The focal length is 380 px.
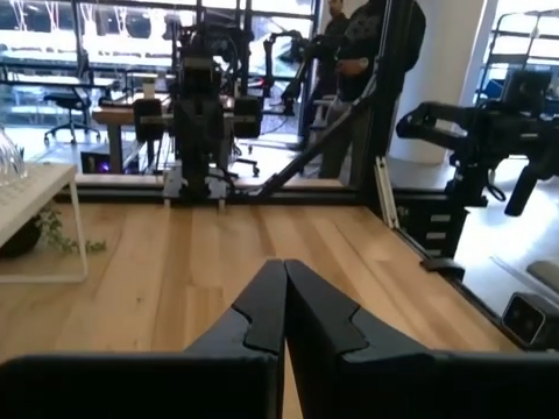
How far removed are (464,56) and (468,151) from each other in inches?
133.68

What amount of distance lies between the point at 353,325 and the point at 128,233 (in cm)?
61.2

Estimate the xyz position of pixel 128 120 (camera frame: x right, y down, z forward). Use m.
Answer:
(-0.775, -0.457, 1.882)

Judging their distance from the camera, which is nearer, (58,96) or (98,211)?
(98,211)

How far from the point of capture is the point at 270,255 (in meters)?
0.590

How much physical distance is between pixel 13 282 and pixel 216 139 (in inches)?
13.45

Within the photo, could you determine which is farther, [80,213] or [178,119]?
[80,213]

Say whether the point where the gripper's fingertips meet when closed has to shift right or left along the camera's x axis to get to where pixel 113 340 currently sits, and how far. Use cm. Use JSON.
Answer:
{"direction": "left", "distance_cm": 17.6}

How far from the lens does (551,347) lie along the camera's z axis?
0.414 m

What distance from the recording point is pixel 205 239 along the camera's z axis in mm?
624

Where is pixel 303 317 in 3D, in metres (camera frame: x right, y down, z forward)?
(0.005, 0.023, 0.080)

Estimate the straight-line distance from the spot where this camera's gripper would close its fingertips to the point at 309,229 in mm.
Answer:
588

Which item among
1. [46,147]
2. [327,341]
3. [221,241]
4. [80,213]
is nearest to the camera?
[327,341]

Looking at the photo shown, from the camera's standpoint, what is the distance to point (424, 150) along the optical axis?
3.945 metres

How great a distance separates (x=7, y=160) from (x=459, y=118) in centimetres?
85.6

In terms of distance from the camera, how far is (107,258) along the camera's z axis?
53.5cm

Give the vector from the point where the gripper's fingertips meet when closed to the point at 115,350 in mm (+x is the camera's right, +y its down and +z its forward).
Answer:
(-168, 124, 259)

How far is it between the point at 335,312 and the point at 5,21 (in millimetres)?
4698

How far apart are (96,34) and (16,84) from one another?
944 millimetres

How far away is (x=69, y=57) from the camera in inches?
142.66

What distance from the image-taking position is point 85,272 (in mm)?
477

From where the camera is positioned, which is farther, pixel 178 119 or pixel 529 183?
pixel 529 183

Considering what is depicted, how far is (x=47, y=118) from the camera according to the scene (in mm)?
3709

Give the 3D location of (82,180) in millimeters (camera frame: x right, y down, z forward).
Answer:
(-436, -63, 800)

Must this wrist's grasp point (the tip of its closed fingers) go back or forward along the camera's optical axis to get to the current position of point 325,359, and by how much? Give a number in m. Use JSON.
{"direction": "back", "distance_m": 0.044}

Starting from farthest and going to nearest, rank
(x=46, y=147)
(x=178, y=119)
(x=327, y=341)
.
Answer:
1. (x=46, y=147)
2. (x=178, y=119)
3. (x=327, y=341)

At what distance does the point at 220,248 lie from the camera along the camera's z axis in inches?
23.50
